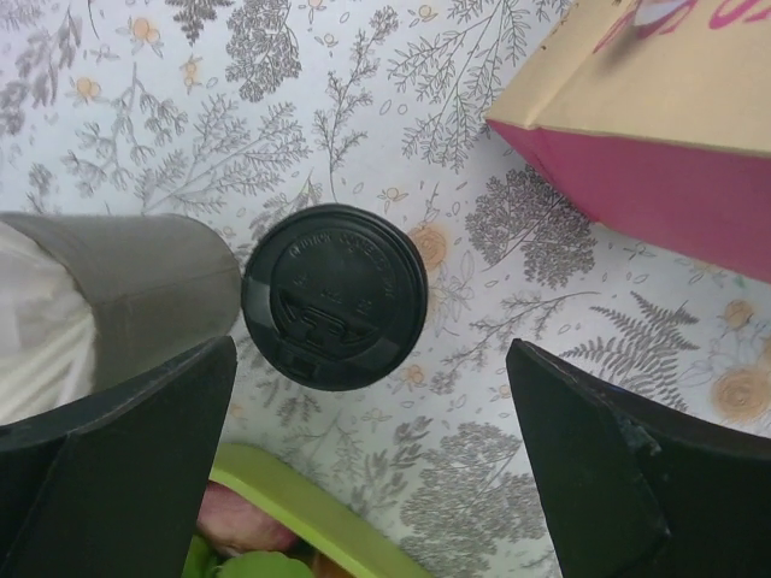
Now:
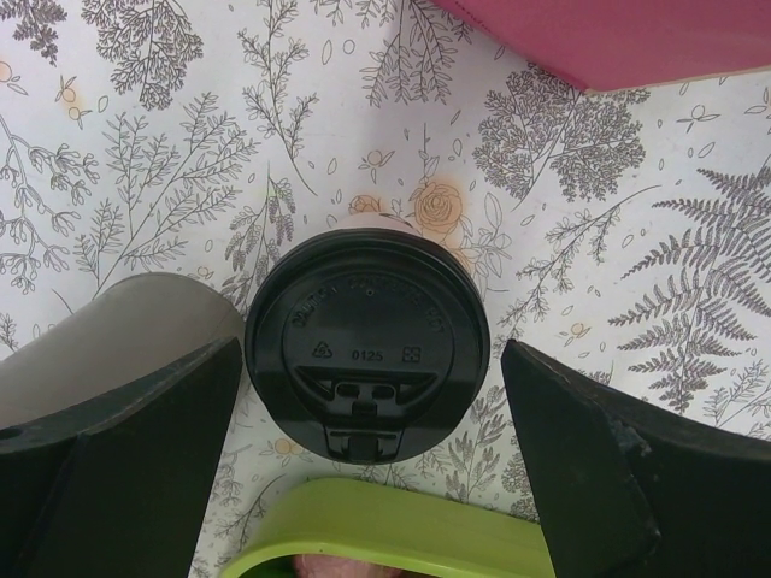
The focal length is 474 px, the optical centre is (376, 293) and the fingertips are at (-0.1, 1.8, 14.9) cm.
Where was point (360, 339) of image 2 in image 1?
[332, 282]
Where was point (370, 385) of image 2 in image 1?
[326, 321]
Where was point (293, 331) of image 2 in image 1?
[287, 258]
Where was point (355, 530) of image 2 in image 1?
[262, 484]
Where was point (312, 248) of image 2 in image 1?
[325, 209]
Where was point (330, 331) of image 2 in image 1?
[313, 268]
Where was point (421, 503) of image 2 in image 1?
[325, 500]
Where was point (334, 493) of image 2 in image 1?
[255, 457]
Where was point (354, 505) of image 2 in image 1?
[268, 471]
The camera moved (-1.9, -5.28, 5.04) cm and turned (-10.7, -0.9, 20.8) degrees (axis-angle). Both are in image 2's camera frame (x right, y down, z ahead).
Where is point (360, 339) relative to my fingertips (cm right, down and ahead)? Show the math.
Match in image 1: (332, 282)
Lens distortion: small
With the camera's turn undone = (332, 282) rotated by (10.7, 0.9, -20.8) degrees = (321, 210)
Parallax in y = 210 − 339 = -129 px
Pixels from centre = 210 − 293 = -83 px
Depth = (focal length × move down − pixels from centre × move ahead) ÷ parallax = (474 × (-5.28) − (-83) × 5.04) ÷ (-129) = (-2502.72 − (-418.32)) ÷ (-129) = -2084.4 ÷ (-129) = 16.2 cm
Right of the camera = (x − centre x) × depth ÷ focal length = (360 − 376) × 16.2 ÷ 474 = -0.5 cm
Down from the camera = (y − centre y) × depth ÷ focal length = (339 − 293) × 16.2 ÷ 474 = 1.6 cm
Offset = (right, down, depth) − fingertips = (-0.5, 1.6, 16.2) − (-0.1, 1.8, 14.9) = (-0.4, -0.2, 1.3) cm
Between the fingers? maybe
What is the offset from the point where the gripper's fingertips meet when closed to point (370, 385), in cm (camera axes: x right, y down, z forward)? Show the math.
Match in image 1: (326, 321)
Lens distortion: small
With the camera's turn undone = (326, 321) rotated by (10.7, 0.9, -20.8) degrees = (331, 249)
Parallax in y = 249 − 385 = -136 px
Pixels from centre = 249 − 293 = -44 px
Depth = (focal length × move down − pixels from centre × move ahead) ÷ parallax = (474 × (-5.28) − (-44) × 5.04) ÷ (-136) = (-2502.72 − (-221.76)) ÷ (-136) = -2280.96 ÷ (-136) = 16.8 cm
Right of the camera = (x − centre x) × depth ÷ focal length = (370 − 376) × 16.8 ÷ 474 = -0.2 cm
Down from the camera = (y − centre y) × depth ÷ focal length = (385 − 293) × 16.8 ÷ 474 = 3.3 cm
Offset = (right, down, depth) − fingertips = (-0.2, 3.3, 16.8) − (-0.1, 1.8, 14.9) = (-0.1, 1.5, 1.9) cm
Between the fingers? no
